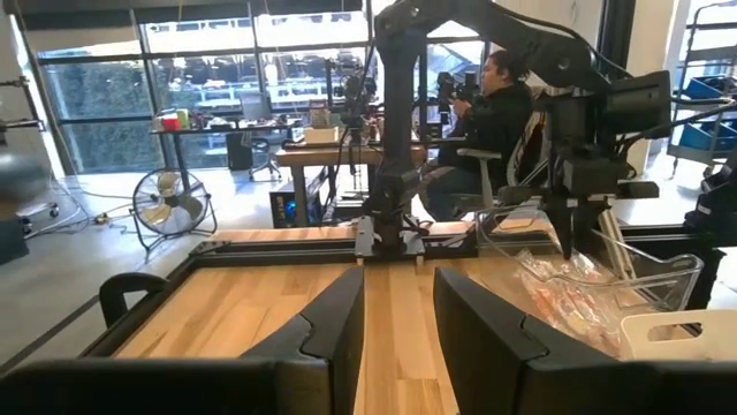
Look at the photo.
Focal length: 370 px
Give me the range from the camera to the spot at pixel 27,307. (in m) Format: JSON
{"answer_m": 2.26}

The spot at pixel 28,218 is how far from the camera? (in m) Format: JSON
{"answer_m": 3.51}

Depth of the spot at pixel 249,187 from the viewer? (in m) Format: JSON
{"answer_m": 4.40}

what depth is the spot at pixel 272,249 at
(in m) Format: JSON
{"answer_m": 0.73}

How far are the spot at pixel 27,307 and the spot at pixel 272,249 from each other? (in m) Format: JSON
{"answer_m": 2.51}

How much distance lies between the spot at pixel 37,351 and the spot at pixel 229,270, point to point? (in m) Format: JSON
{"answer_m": 1.94}

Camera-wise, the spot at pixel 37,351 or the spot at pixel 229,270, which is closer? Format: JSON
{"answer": "spot at pixel 229,270"}

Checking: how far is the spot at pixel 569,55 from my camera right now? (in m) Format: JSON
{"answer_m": 0.45}

